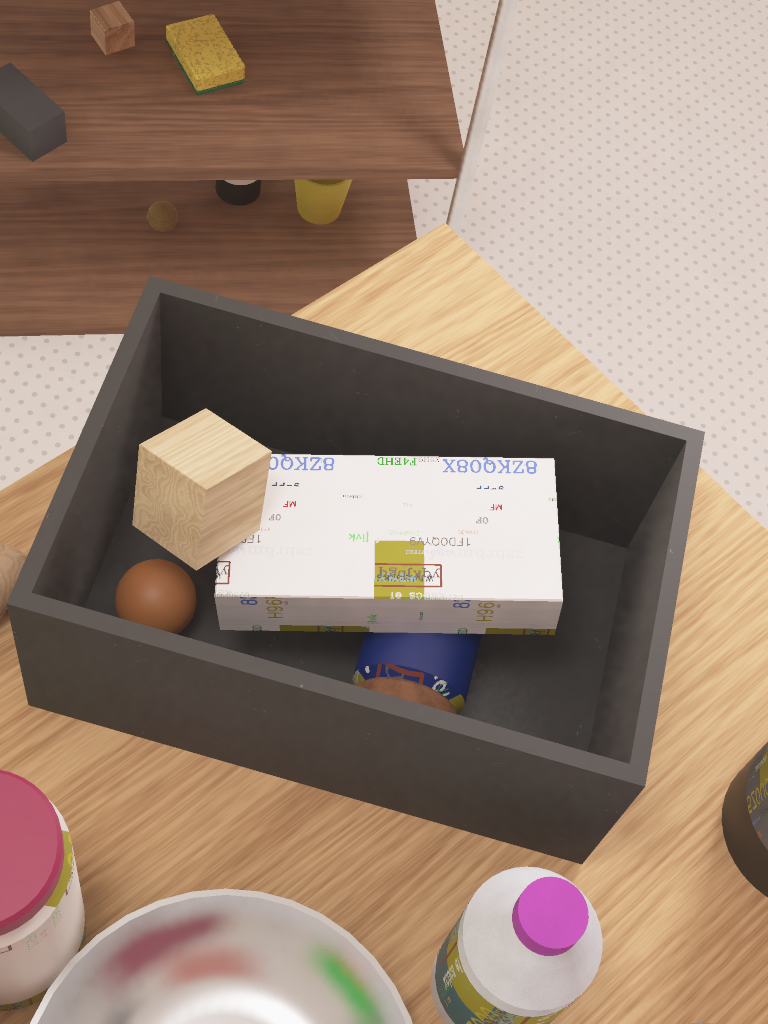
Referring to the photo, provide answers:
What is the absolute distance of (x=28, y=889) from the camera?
23.33 inches

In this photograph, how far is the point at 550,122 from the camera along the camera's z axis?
2.151 m

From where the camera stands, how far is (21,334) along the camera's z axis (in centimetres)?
185.1

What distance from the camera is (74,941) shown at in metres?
0.681

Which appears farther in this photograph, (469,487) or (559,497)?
(559,497)

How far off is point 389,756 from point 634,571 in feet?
0.620

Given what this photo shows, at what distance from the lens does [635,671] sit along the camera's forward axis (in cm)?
72.5

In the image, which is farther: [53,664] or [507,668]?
[507,668]

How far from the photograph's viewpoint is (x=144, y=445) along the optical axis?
697 millimetres

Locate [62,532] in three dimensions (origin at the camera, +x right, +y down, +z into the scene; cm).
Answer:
(-15.3, 1.0, 70.5)

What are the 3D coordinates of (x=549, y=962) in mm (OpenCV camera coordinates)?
(70, 190, 627)

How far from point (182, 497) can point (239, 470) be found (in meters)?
0.029

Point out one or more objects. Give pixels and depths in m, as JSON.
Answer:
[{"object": "ball", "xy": [156, 596], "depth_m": 0.769}, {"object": "box", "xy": [398, 548], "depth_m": 0.738}]

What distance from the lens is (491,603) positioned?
72.7cm

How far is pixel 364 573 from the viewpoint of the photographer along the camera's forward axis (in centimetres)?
73.0

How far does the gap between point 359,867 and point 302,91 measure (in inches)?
46.00

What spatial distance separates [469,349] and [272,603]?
0.269 meters

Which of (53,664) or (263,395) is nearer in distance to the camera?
(53,664)
